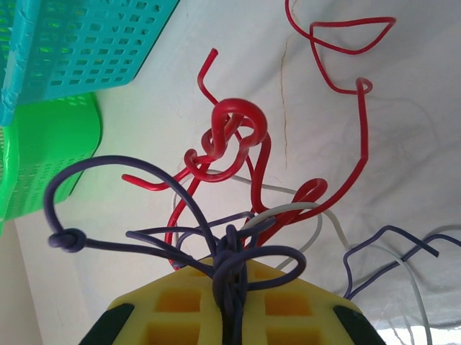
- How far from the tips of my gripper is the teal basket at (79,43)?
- 18.1 cm.
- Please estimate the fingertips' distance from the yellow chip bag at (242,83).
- Not in frame.
